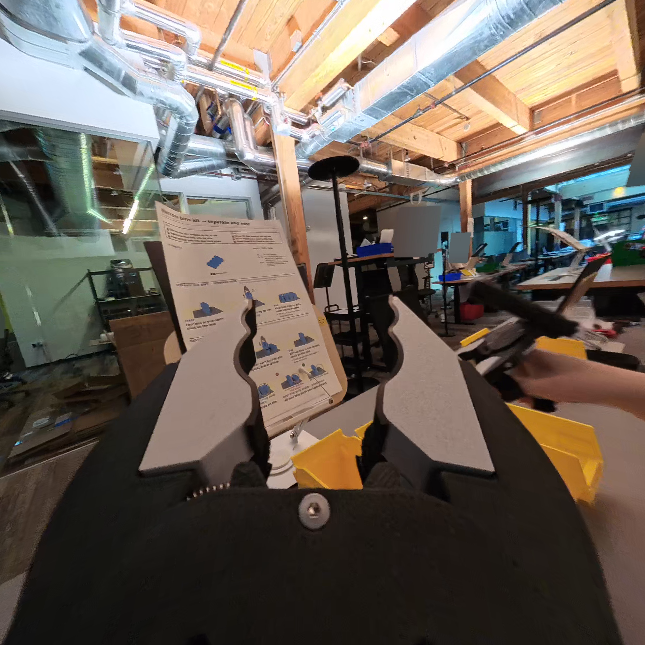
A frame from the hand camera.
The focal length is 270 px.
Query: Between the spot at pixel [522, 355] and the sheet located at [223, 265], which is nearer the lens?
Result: the spot at pixel [522, 355]
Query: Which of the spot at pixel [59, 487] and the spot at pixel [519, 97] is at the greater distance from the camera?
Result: the spot at pixel [519, 97]
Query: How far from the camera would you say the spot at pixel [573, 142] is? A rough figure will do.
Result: approximately 4.4 meters
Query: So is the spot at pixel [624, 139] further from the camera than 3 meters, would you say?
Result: yes
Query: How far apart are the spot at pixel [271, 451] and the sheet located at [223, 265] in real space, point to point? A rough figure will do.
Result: approximately 0.4 meters
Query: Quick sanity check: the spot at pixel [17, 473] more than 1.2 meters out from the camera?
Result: yes
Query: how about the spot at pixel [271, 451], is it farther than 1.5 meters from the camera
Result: no
